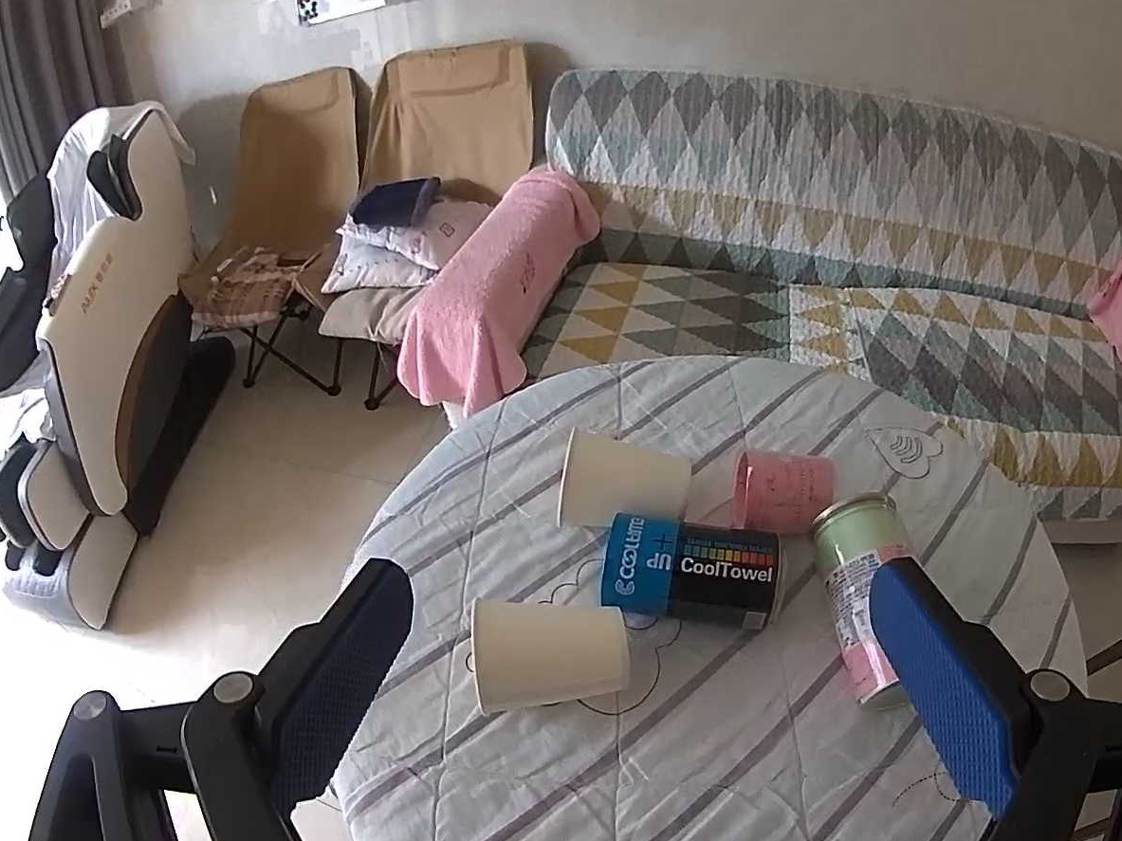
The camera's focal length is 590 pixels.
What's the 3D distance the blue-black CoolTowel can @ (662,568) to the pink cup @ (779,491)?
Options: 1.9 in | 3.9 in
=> 3.9 in
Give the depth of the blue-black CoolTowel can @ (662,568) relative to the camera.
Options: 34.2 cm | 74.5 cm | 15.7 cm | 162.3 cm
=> 34.2 cm
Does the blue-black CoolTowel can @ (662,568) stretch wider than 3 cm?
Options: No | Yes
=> Yes
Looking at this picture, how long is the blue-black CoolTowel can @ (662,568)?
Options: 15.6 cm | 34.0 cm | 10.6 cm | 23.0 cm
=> 10.6 cm
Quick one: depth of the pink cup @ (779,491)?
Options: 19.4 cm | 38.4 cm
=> 38.4 cm
